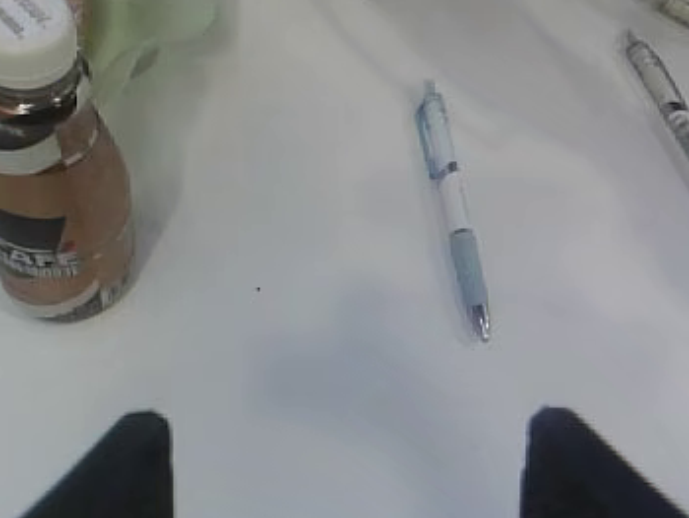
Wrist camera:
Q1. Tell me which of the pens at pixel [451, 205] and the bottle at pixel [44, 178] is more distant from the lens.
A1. pens

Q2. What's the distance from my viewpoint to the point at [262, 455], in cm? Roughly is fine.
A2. 40

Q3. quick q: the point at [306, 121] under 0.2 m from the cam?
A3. No

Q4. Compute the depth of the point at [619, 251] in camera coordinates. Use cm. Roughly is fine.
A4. 48

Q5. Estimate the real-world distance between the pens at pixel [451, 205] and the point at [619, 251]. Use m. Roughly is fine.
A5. 0.09

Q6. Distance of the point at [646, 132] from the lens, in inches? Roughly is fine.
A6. 20

